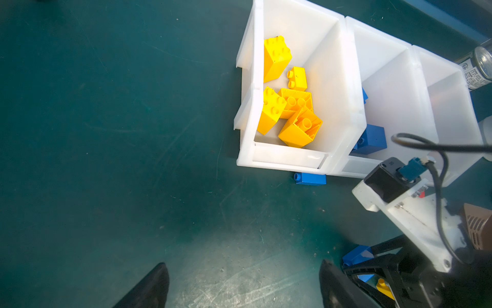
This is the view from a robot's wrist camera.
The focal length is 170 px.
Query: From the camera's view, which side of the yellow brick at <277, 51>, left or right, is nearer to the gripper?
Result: left
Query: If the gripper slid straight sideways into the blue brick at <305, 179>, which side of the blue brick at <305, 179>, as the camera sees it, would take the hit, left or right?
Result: left
